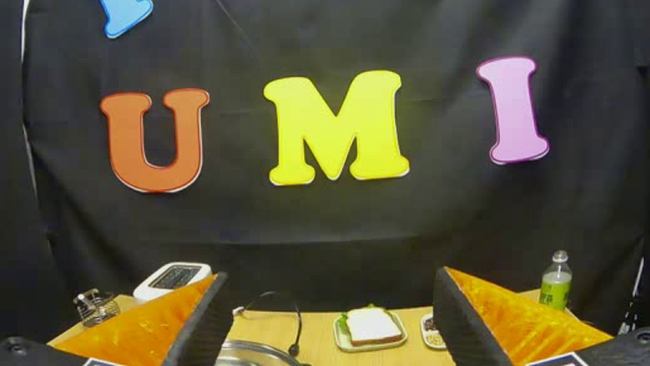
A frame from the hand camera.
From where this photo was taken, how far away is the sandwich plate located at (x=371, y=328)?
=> 79.9 cm.
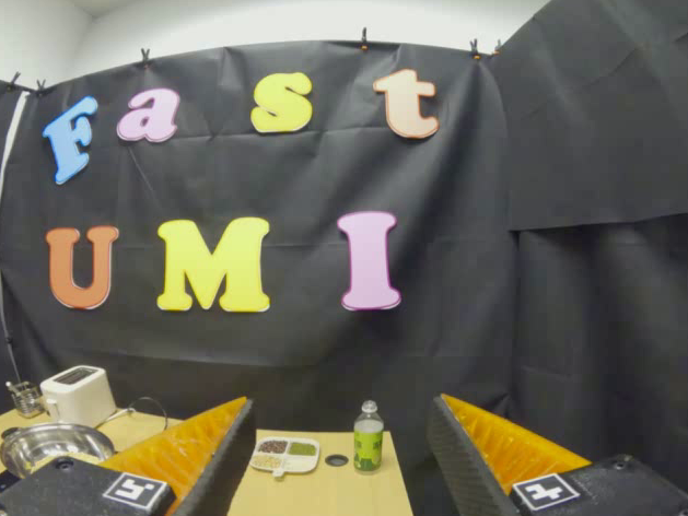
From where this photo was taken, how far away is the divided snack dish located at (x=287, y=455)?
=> 70.2 cm.
